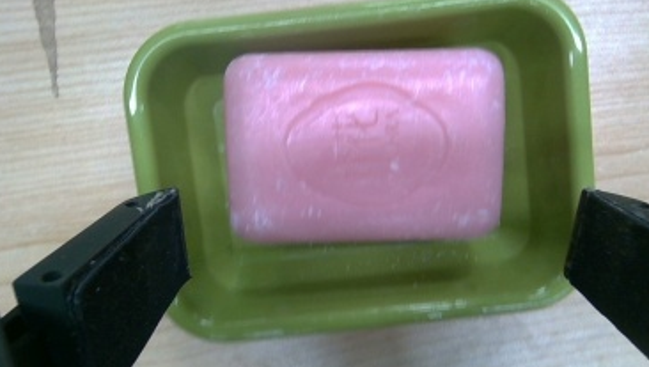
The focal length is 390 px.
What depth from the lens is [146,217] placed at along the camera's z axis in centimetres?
7.4

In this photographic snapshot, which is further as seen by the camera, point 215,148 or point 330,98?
point 215,148

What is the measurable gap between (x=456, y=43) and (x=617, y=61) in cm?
6.5

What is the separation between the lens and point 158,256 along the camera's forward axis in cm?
7.7

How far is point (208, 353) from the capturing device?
151 millimetres

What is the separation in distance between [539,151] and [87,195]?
0.162 metres

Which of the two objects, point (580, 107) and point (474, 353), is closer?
point (580, 107)

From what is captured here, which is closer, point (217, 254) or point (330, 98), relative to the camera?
point (330, 98)

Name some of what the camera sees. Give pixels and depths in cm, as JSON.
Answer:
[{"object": "green soap dish", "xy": [547, 89], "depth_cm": 11.2}]

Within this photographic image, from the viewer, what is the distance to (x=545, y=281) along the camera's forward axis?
0.378 feet

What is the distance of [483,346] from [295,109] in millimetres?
117

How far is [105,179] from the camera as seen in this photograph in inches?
5.82

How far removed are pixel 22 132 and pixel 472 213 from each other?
0.164 metres

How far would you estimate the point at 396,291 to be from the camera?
0.404 ft

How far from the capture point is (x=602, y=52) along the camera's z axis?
0.136 metres

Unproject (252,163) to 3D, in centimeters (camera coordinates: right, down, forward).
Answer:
(-1.9, -0.5, 10.5)

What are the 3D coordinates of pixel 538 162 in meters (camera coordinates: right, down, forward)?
(0.070, -0.007, 0.123)

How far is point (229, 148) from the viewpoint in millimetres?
108
